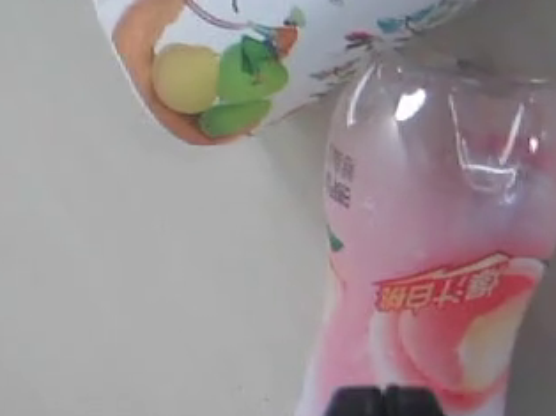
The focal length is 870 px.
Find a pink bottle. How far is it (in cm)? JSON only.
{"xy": [450, 160], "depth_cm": 20.7}
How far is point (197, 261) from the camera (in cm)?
33.2
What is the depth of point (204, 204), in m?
0.324
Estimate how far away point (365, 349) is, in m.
0.229
